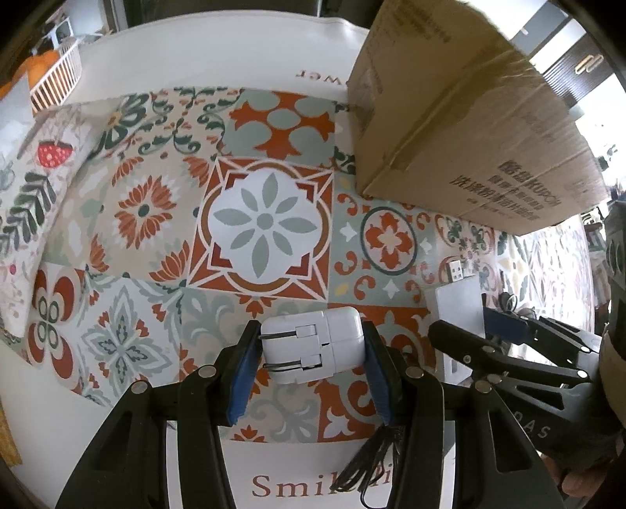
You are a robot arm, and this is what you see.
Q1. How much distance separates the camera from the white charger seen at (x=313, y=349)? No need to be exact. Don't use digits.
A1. ten centimetres

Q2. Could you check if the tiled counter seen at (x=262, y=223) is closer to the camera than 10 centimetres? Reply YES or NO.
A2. NO

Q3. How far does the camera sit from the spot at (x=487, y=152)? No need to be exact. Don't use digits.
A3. ten centimetres

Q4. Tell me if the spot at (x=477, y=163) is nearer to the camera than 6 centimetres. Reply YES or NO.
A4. NO

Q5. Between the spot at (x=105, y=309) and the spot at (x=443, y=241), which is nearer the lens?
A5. the spot at (x=105, y=309)

